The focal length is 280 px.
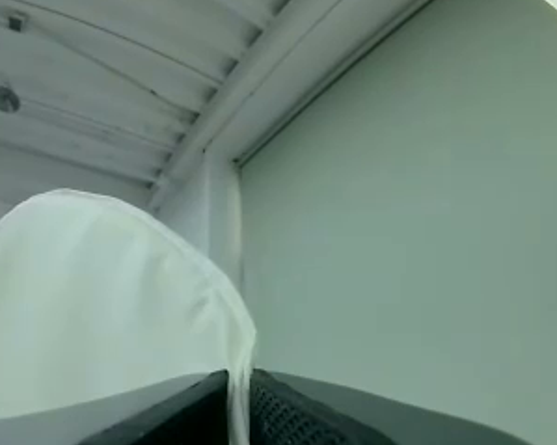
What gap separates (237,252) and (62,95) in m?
1.49

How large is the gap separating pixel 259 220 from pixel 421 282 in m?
0.87

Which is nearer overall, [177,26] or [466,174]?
[466,174]

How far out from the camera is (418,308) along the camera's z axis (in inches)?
29.53

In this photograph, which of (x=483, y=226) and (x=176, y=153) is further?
(x=176, y=153)

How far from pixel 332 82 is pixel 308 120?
0.690ft

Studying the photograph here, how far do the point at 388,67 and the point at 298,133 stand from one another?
1.686ft

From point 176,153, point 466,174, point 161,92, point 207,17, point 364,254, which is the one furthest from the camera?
point 176,153

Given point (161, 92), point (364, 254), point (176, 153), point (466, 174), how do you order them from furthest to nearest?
1. point (176, 153)
2. point (161, 92)
3. point (364, 254)
4. point (466, 174)

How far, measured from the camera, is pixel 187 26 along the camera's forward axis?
48.95 inches

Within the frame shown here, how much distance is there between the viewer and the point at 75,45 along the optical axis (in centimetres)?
115.5

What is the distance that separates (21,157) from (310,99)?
86.06 inches

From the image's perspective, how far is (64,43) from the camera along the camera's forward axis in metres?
1.12

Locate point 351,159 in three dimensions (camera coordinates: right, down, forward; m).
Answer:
(0.283, -0.246, 1.084)

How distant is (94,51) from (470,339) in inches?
79.33

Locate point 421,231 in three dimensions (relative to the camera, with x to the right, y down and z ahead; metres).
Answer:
(0.425, 0.024, 0.803)

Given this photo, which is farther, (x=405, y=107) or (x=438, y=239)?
(x=405, y=107)

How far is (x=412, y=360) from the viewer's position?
0.71m

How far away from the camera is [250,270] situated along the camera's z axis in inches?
55.34

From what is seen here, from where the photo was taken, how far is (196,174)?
1843 millimetres

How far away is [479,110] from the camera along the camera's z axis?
73.3 cm

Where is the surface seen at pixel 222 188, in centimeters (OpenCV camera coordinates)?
(-33.1, -20.3, 165.2)

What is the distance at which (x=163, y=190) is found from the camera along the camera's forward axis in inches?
84.73
